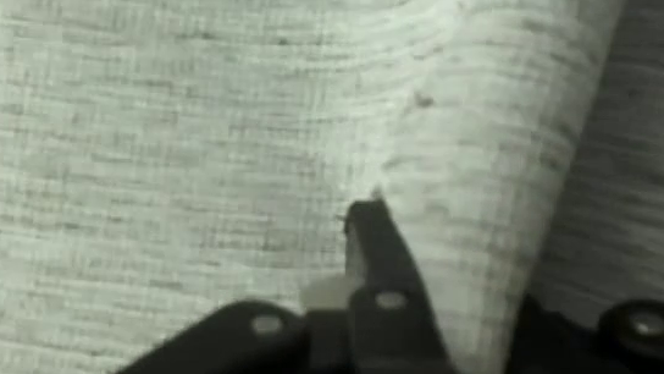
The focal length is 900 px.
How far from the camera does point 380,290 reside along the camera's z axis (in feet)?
0.43

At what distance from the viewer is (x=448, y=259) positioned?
13.5 cm

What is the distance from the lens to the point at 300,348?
0.12 m

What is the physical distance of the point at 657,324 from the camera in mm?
125

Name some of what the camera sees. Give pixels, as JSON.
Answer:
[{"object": "curtain", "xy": [170, 21]}]

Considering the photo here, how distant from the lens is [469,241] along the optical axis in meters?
0.14

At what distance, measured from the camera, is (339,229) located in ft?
0.58

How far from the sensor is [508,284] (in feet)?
0.44

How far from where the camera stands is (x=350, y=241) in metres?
0.16
